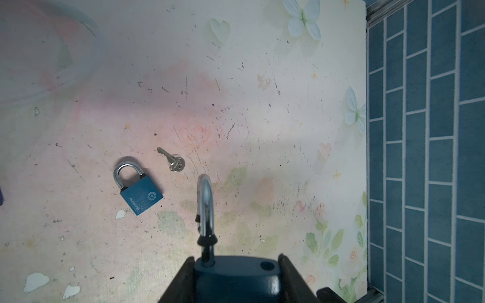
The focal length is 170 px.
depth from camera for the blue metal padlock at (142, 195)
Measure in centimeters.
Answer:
21.6
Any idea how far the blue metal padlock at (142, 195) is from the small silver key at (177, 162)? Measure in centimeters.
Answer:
5.9
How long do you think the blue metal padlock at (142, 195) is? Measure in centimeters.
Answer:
6.3
